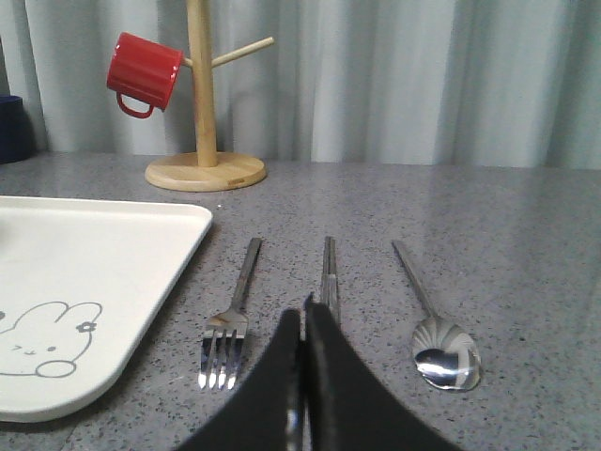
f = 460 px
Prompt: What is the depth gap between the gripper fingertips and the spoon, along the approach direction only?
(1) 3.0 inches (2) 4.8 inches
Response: 2

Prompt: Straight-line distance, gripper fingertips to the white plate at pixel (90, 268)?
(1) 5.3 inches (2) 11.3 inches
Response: 2

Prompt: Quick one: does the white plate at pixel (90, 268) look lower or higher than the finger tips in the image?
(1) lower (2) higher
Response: 2

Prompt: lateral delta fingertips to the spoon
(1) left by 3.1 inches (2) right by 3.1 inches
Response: 2

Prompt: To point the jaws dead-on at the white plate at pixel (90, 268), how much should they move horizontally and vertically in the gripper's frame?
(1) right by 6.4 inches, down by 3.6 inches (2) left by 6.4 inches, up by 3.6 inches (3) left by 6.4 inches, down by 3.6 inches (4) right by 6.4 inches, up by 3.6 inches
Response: 3

